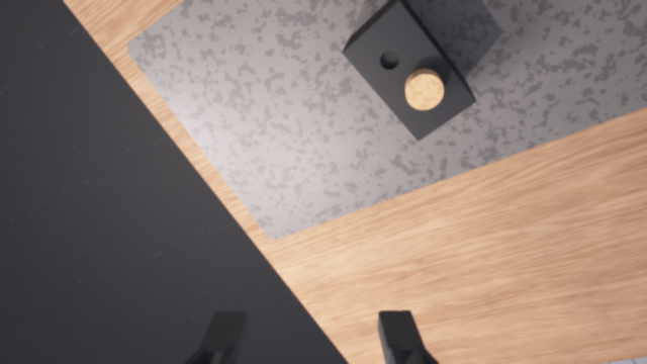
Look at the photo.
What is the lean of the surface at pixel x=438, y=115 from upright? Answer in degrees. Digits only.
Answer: 90
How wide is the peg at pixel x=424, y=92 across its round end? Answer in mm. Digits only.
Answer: 22
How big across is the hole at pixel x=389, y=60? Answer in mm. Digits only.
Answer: 12
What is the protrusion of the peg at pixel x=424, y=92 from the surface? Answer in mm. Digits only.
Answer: 11
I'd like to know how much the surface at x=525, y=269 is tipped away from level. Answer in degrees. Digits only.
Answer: 0
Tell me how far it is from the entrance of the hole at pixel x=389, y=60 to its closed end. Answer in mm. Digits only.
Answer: 5
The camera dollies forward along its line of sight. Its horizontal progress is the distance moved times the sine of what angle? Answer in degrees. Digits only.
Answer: 33
